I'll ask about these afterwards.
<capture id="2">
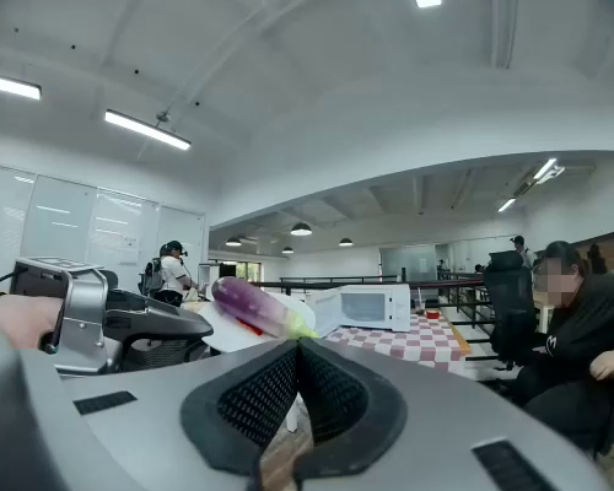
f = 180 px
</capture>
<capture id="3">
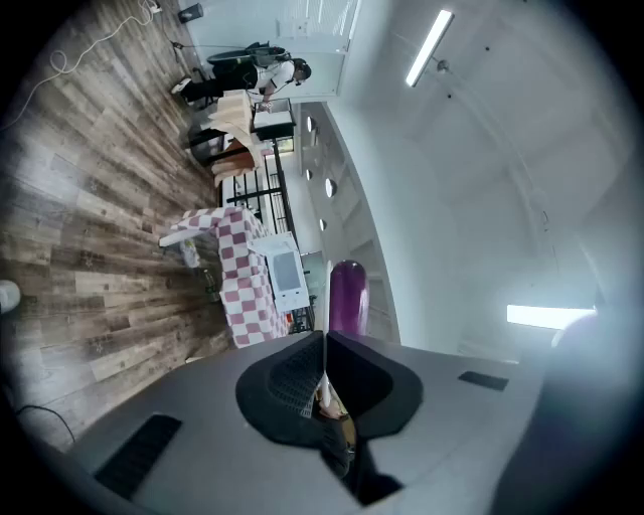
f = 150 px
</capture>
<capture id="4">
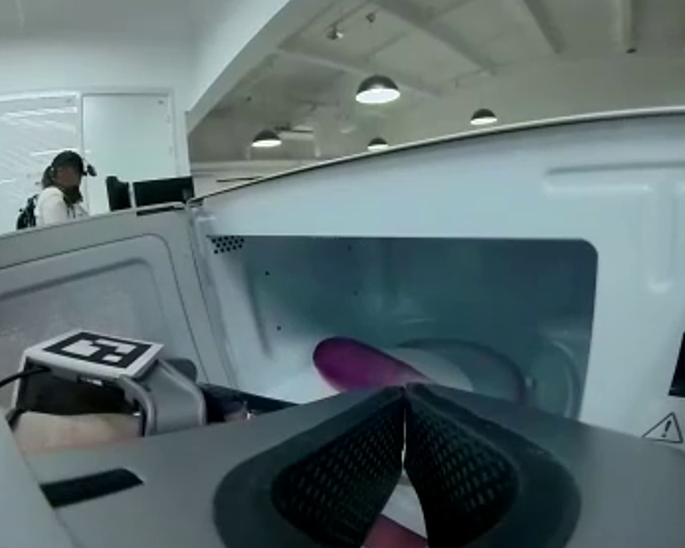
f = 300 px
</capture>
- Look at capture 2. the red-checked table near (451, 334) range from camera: 0.76 meters
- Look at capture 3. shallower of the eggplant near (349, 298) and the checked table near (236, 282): the eggplant
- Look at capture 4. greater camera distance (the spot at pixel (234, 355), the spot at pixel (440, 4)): the spot at pixel (440, 4)
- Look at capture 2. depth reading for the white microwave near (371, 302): 1.06 meters
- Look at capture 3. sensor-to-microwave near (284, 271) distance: 1.11 meters
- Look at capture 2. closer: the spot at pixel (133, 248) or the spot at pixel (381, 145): the spot at pixel (381, 145)
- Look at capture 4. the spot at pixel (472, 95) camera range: 4.77 meters
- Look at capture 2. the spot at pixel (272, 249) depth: 6.38 meters
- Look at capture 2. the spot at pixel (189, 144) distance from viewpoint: 2.10 meters
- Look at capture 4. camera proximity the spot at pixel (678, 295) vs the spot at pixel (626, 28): the spot at pixel (678, 295)
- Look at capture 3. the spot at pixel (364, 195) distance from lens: 2.21 meters
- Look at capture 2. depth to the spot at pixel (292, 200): 2.61 meters
